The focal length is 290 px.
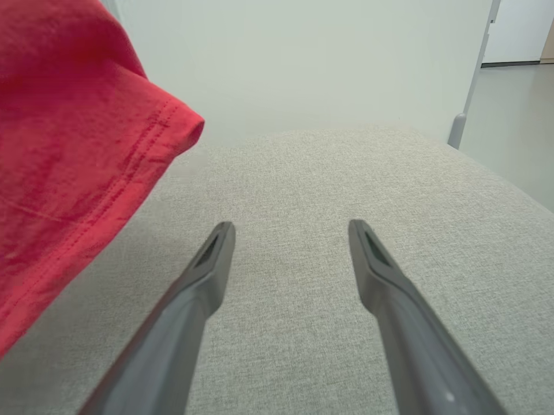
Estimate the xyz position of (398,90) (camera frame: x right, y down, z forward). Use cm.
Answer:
(36.3, -35.1, 83.8)

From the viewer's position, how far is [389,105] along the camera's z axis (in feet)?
2.824

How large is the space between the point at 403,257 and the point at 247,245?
134 mm

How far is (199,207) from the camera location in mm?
300

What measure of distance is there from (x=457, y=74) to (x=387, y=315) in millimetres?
1021

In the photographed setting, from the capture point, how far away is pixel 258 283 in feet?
0.733

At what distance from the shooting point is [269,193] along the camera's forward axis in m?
0.318

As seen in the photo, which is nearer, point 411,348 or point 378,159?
point 411,348

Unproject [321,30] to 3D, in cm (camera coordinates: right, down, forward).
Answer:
(11.5, -45.5, 72.2)

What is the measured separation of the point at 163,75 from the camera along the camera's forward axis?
2.366ft

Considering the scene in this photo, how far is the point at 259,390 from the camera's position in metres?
0.171

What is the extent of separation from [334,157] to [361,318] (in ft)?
0.790

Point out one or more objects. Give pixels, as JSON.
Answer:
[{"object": "hanging garment", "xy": [15, 191]}]

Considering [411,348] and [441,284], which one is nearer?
[411,348]

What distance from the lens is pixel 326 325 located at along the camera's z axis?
0.197 metres

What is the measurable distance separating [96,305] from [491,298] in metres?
0.296

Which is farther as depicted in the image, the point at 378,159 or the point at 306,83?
the point at 306,83

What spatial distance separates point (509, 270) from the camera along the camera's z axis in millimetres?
225
